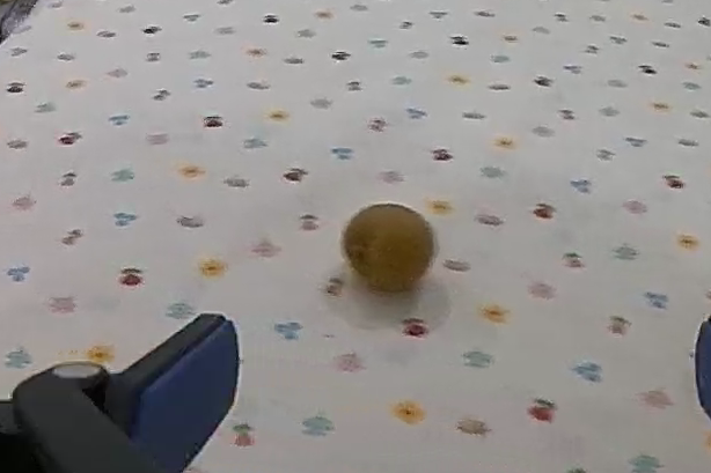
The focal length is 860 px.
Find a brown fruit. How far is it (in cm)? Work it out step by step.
Pixel: (387, 241)
Endpoints: (356, 212), (421, 277)
Size in pixels = sqrt((421 - 356)**2 + (277 - 212)**2) = 92 px
Actual size ~ 2.7 cm
Distance from the camera = focal length * actual size / size in pixels = 860 * 2.7 / 92 = 25.2 cm
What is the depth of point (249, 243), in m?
0.27
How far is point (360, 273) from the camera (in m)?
0.26
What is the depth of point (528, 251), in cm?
28.4
